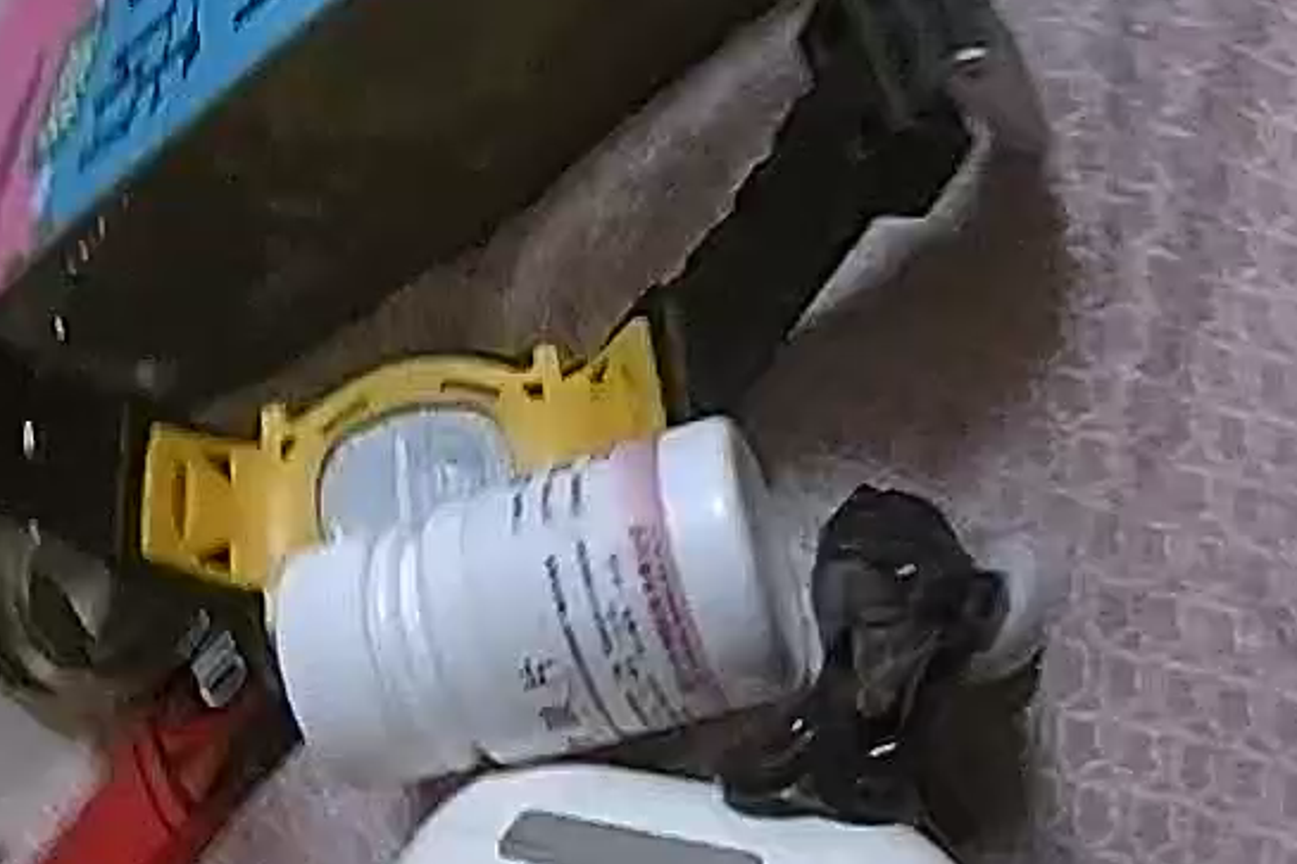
Operator: The white pill bottle seen at (x=589, y=603) — how wide is it in reality?
Robot: 2.5cm
Operator: Longest visible extent of the white pill bottle seen at (x=589, y=603)?
Robot: 4.8cm
